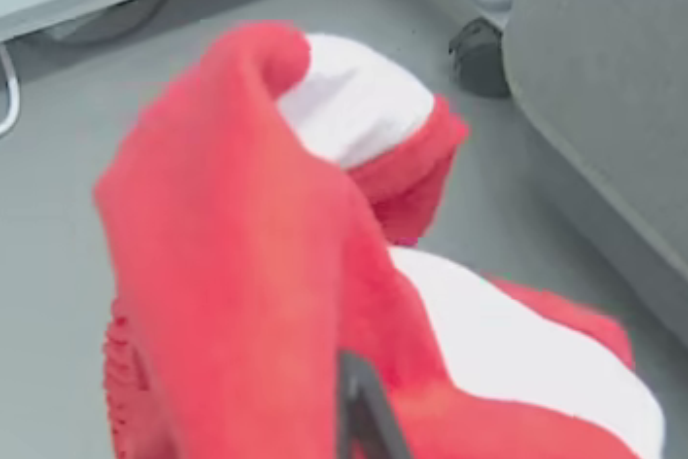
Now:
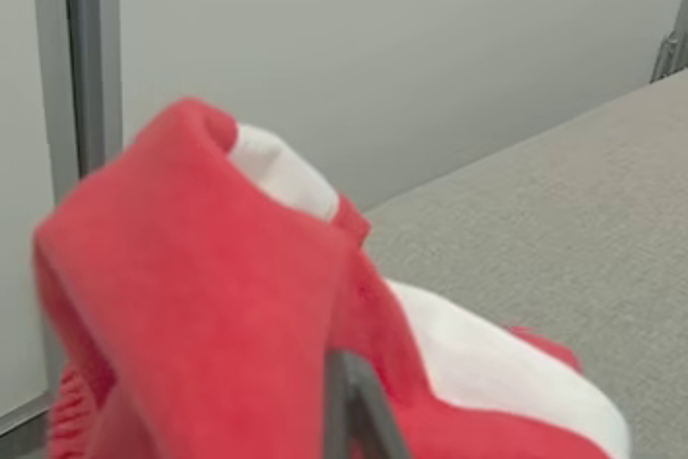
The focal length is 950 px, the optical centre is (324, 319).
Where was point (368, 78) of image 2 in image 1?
out of view
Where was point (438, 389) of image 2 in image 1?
moved
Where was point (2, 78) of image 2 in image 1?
out of view
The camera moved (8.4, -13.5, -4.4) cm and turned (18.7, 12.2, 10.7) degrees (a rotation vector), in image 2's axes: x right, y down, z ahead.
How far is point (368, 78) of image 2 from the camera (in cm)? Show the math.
In image 1: out of view, so can't triangulate
Depth by eye ≈ 100.4 cm
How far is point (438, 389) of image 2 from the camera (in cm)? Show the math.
In image 1: it moved, so can't triangulate
Depth by eye ≈ 10.7 cm
